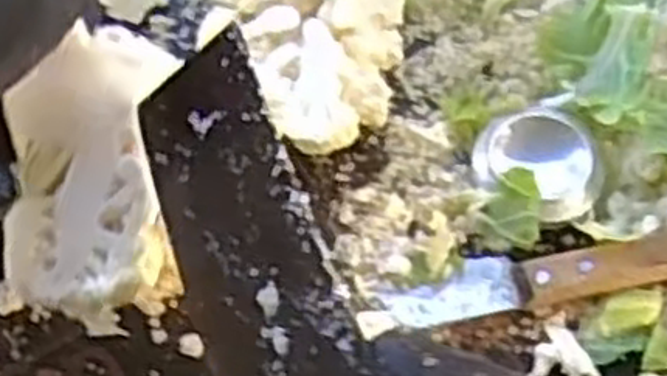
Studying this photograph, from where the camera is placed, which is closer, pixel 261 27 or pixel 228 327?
pixel 228 327

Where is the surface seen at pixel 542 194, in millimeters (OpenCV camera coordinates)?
(97, 3, 518)

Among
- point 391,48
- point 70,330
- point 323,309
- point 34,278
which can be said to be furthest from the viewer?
point 391,48

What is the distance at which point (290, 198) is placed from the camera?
396 millimetres

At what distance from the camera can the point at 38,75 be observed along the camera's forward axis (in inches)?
17.86

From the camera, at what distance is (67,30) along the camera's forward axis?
1.450 feet

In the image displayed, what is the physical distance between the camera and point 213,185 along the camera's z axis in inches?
16.76

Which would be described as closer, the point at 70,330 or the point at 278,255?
the point at 278,255

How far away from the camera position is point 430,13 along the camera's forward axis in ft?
1.948

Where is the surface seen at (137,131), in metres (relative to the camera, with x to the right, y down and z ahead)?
(-0.082, -0.024, 0.457)

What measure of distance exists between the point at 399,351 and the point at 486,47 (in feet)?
0.861

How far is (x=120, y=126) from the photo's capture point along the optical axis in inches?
18.03

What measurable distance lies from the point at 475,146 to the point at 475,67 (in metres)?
0.055

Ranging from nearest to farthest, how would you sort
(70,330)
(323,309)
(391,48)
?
1. (323,309)
2. (70,330)
3. (391,48)

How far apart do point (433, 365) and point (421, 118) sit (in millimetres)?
236

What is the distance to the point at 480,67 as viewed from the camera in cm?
57.6

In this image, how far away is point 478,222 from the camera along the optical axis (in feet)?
1.729

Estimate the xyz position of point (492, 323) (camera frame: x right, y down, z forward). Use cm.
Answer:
(7.3, 6.2, 51.0)

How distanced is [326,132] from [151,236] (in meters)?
0.103

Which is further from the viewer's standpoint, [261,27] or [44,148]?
[261,27]

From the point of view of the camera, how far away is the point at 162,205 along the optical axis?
1.474 feet

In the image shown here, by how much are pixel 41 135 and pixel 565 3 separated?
0.942ft

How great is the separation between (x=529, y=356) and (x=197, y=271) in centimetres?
16.3
